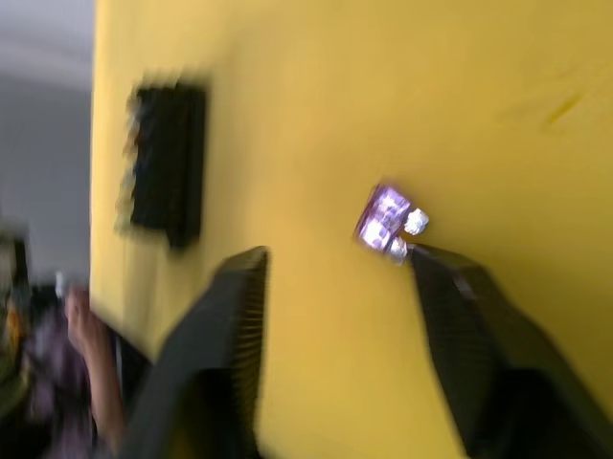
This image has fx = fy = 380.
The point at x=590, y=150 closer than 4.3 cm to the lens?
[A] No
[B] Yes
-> A
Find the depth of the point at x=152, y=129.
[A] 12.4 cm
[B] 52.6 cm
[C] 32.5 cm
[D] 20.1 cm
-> D
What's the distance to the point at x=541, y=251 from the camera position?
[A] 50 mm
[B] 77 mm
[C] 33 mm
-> B
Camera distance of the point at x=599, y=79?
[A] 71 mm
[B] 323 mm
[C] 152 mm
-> A
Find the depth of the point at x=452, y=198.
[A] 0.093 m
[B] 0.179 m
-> A
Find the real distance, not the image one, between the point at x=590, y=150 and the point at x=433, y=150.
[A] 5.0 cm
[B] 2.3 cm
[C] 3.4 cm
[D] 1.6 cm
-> C
